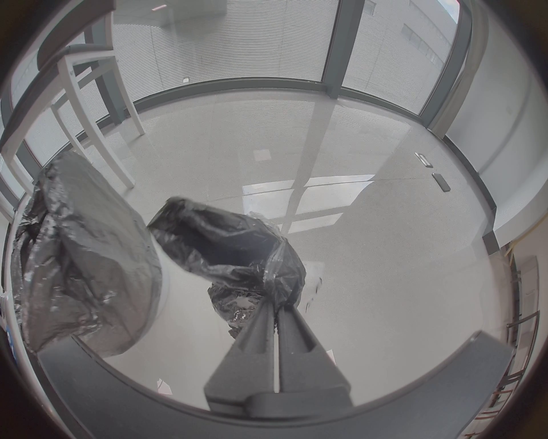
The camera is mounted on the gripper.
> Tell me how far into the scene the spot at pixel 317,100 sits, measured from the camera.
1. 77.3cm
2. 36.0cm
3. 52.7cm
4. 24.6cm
1
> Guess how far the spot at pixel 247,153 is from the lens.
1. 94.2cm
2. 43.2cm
2
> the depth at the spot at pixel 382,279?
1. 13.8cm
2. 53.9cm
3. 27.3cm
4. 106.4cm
3
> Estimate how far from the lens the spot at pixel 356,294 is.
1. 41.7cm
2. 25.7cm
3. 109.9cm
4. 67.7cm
2
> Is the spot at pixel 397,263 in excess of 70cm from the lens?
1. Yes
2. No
2
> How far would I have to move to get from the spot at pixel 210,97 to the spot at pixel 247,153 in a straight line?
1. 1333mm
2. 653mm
2
